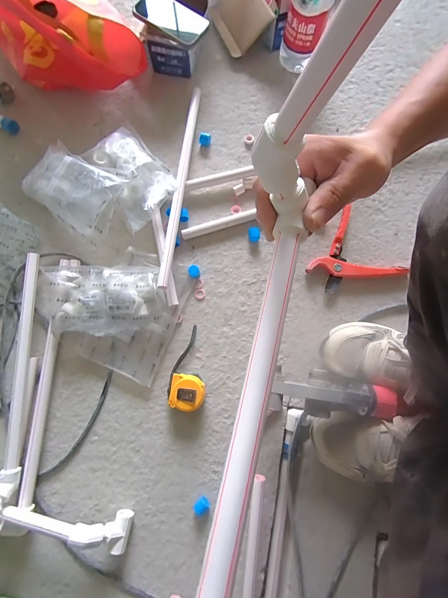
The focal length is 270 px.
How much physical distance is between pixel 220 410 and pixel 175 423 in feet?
0.292

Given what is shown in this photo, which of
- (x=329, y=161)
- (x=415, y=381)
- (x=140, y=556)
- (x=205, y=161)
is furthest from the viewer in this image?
(x=205, y=161)

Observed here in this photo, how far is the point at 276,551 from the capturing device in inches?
18.94

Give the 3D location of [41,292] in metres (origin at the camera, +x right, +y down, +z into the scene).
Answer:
(-0.384, -0.014, 0.561)

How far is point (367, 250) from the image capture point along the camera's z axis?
1.876ft

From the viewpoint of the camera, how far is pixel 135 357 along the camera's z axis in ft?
1.731

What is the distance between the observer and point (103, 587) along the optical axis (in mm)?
466

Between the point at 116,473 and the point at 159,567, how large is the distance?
0.173m

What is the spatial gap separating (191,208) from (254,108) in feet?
0.941

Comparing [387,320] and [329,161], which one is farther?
[387,320]

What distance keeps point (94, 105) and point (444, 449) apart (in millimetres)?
930

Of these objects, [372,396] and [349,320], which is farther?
[349,320]

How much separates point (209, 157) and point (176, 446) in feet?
2.008

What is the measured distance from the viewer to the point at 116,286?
20.18 inches

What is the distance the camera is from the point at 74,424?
51.1cm

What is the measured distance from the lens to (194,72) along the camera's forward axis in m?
0.641

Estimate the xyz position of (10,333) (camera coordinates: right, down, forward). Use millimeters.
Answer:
(-435, 70, 545)

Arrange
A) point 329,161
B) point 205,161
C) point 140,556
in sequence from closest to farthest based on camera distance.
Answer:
1. point 329,161
2. point 140,556
3. point 205,161

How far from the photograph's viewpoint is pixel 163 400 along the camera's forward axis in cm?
51.8

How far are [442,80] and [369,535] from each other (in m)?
0.662

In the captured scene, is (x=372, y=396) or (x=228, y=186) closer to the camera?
(x=372, y=396)

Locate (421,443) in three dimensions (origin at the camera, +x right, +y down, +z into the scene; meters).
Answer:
(0.288, 0.210, 0.389)

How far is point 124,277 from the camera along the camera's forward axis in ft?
1.746
